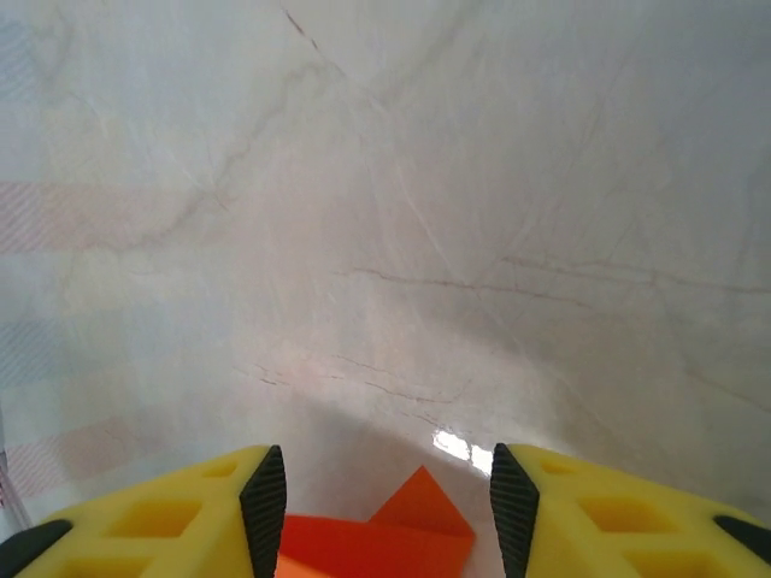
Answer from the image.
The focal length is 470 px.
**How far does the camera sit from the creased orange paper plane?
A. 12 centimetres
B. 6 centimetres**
A

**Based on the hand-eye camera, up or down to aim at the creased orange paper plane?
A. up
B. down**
B

